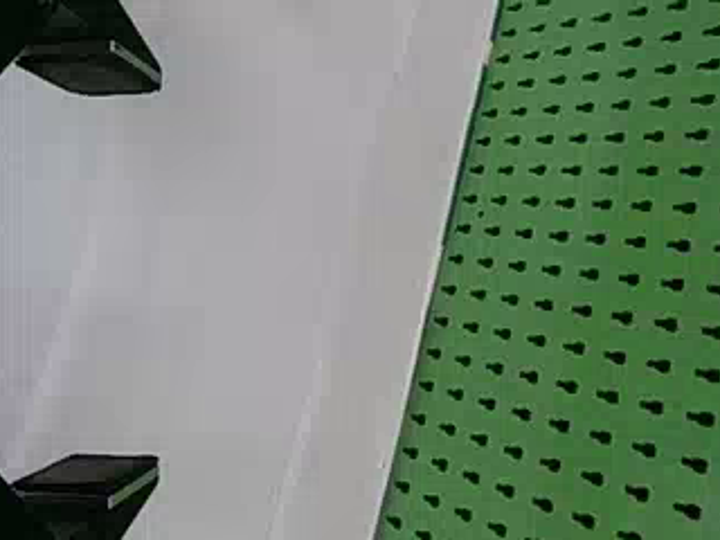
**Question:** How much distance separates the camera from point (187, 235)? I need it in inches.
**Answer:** 16.7 inches

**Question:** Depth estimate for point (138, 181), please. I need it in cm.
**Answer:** 38.7 centimetres

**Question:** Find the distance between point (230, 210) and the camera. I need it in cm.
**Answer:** 45.5 centimetres

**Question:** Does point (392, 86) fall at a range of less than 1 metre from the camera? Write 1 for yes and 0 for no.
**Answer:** 1

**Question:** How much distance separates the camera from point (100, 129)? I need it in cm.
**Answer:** 36.2 centimetres

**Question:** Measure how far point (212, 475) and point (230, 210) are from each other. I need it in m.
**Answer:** 0.259 metres

